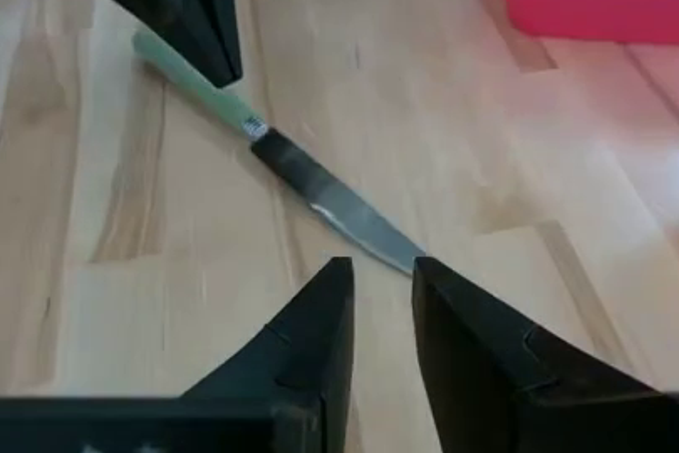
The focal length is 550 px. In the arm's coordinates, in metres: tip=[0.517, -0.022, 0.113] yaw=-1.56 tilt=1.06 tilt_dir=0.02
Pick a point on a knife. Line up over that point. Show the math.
Knife: pixel (351, 215)
Where the gripper would land: (376, 444)
Offset right in the picture ≈ -0.008 m
Offset up in the picture ≈ 0.095 m
Picture right, in the arm's axes = (cos(yaw), sin(yaw)) = (cos(-1.56), sin(-1.56)) = (0.011, -1.000)
Picture up, in the arm's axes = (-sin(yaw), cos(yaw)) = (1.000, 0.011)
Move = offset right × picture right + offset up × picture up = -0.008 × (0.011, -1.000) + 0.095 × (1.000, 0.011) = (0.095, 0.009) m
Target = tip + move = (0.517, -0.022) + (0.095, 0.009) = (0.612, -0.013) m
Distance to move = √(0.095² + 0.009²) = 0.095 m
Already lined up (within 0.02 m)? 0.095 ≥ 0.02, so no
